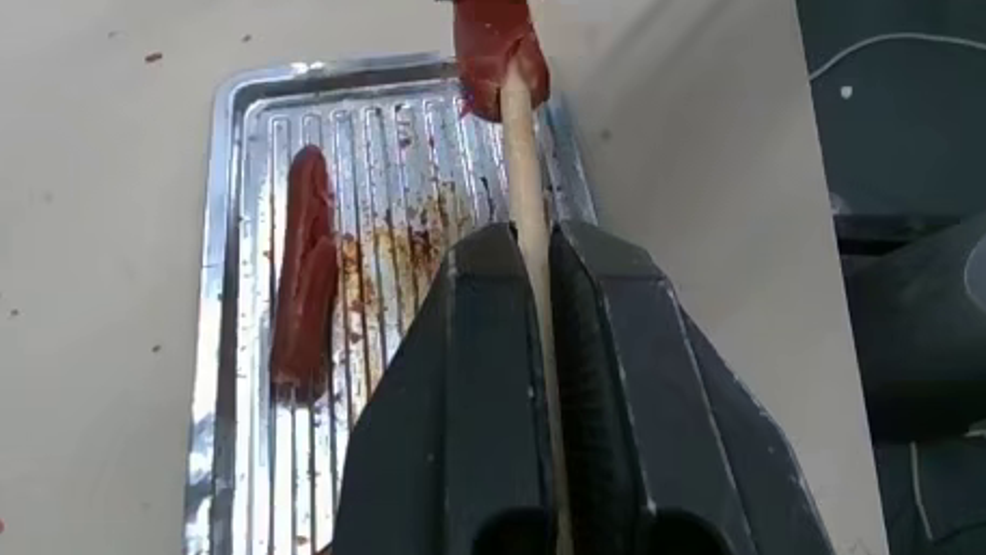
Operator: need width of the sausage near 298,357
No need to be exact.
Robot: 18 mm.
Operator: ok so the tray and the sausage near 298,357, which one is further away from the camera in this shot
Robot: The tray.
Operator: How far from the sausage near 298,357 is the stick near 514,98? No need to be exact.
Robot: 162 mm.
